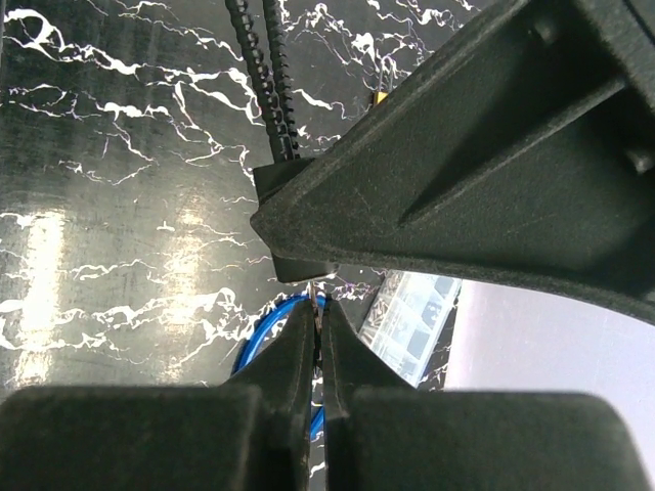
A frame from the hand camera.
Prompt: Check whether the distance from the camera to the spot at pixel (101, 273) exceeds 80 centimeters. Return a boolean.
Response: false

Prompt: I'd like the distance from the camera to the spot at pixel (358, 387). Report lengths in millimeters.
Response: Estimated at 75 millimeters.

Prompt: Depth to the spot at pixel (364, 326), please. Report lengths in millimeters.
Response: About 614 millimeters.

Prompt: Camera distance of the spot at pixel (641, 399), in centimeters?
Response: 62.6 centimeters or so.

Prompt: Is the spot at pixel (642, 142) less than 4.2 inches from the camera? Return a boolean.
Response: true

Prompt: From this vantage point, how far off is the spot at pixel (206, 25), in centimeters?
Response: Estimated at 39.6 centimeters.

